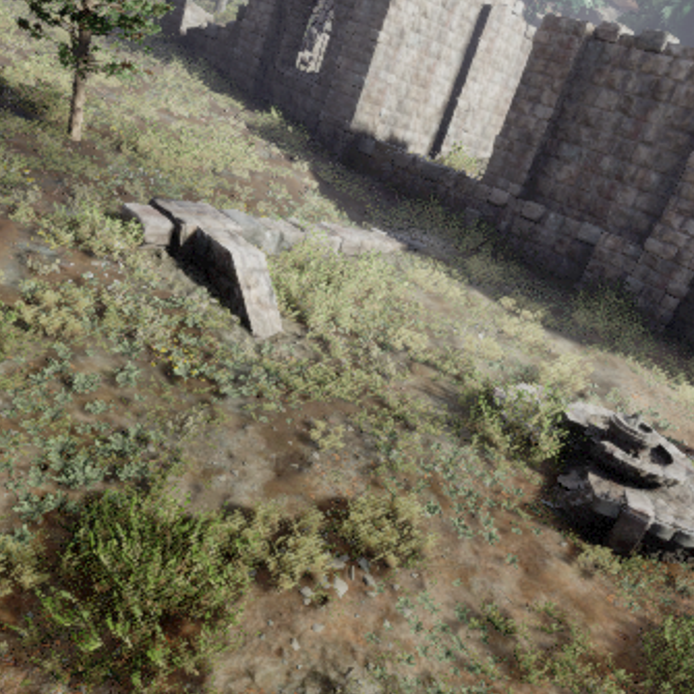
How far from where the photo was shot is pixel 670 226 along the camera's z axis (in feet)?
50.2

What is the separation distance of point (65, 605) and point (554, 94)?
16.4 m

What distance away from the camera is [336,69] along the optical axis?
69.5ft

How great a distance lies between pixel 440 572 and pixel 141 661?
11.2 ft

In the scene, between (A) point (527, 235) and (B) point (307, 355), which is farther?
(A) point (527, 235)

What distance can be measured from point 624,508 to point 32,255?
8954 millimetres

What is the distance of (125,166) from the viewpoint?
1421cm

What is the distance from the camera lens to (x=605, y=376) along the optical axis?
42.3ft

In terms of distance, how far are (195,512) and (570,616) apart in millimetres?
4354

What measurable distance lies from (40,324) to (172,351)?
5.71ft

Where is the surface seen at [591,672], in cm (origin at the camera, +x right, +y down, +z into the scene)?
(249, 333, 659)

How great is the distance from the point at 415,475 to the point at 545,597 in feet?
7.28

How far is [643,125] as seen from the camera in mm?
16016

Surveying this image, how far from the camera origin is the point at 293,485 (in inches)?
315

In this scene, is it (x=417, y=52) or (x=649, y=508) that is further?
(x=417, y=52)

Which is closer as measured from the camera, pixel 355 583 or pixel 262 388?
pixel 355 583

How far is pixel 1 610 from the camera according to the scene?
5506 millimetres

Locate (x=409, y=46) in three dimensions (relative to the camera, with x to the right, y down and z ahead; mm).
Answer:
(1973, -9477, 21686)

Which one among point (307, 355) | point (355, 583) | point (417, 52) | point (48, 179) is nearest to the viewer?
point (355, 583)

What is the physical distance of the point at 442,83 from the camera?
2374 centimetres

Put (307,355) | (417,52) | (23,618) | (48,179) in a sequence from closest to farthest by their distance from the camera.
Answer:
(23,618), (307,355), (48,179), (417,52)

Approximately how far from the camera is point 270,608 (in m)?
6.39

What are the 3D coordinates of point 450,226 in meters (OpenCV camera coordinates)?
(2.72, -3.10, 17.66)
